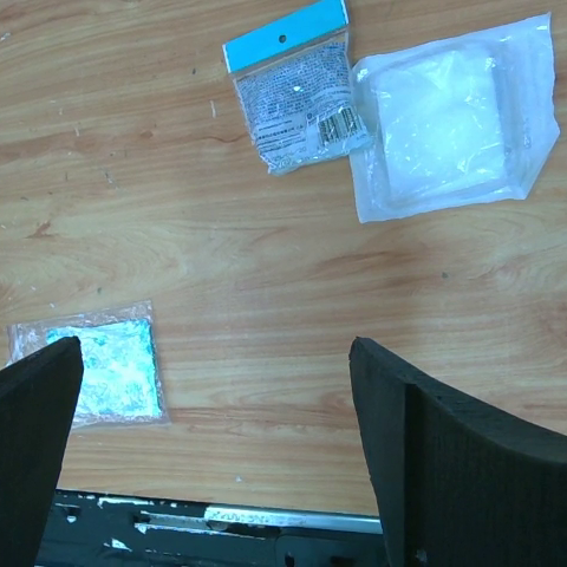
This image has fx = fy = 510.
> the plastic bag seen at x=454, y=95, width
90 mm
